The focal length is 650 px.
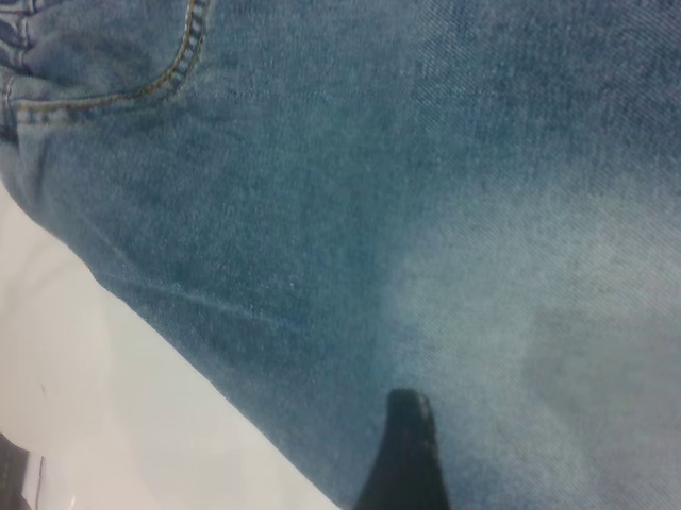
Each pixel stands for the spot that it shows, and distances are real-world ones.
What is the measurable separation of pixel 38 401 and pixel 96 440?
55mm

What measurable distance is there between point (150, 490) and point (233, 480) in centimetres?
6.1

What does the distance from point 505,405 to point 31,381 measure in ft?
0.986

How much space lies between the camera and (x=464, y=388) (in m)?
0.182

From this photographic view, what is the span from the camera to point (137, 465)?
32.7 centimetres

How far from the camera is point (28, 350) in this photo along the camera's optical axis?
37.6 cm

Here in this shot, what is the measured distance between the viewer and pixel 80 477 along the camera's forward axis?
14.18 inches

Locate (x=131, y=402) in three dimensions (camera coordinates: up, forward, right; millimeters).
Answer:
(-71, 325, -101)

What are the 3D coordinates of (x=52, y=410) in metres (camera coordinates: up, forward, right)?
(-0.085, 0.369, -0.159)

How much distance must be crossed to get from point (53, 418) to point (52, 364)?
32mm

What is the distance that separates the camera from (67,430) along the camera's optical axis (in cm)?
36.2

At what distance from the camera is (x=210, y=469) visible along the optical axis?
0.296m

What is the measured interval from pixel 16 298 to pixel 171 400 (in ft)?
0.432

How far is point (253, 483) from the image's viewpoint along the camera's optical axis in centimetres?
28.1

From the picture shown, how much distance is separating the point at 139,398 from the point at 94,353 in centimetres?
4.0

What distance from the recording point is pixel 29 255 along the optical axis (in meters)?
0.366

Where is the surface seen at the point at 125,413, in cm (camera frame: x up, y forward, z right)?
(-7.8, 32.9, -10.6)

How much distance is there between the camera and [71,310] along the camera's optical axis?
34.6 cm
